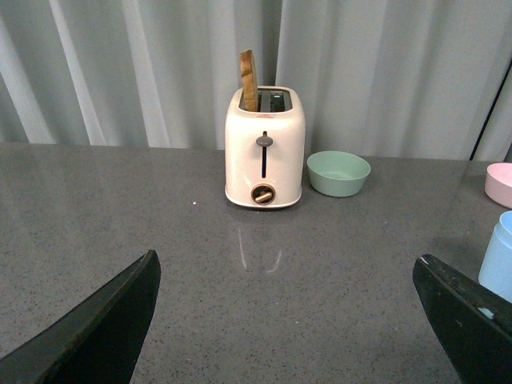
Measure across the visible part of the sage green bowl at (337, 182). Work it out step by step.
Actual size ≈ 11.4 cm
Edge pixels: (309, 174), (368, 174)
Size in pixels = 368 - 309 = 59 px
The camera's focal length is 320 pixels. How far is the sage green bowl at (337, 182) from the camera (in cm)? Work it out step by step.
Distance from the camera = focal length · actual size / size in pixels = 320 · 11.4 / 59 = 61.8 cm
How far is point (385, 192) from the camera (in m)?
0.62
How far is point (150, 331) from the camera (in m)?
0.35
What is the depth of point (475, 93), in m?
0.66
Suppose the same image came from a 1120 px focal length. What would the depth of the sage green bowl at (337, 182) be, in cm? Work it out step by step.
Distance from the camera = focal length · actual size / size in pixels = 1120 · 11.4 / 59 = 216.4 cm
